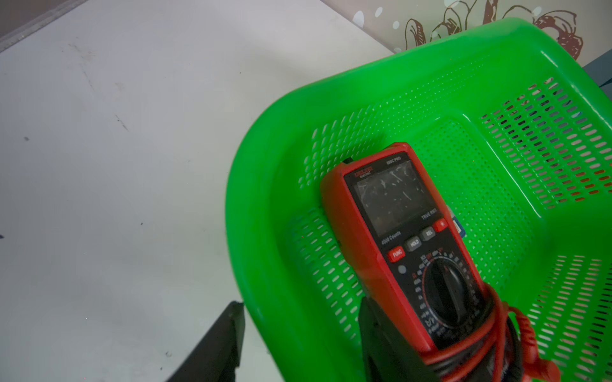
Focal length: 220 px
In the image, the sideways direction toward the red multimeter for the gripper is right.
Since the bright green basket near (500, 113) won't move, the red multimeter must go to the right in the image to meet it.
The way the red multimeter must go, vertically in the frame, to land at the bright green basket near (500, 113) is up.
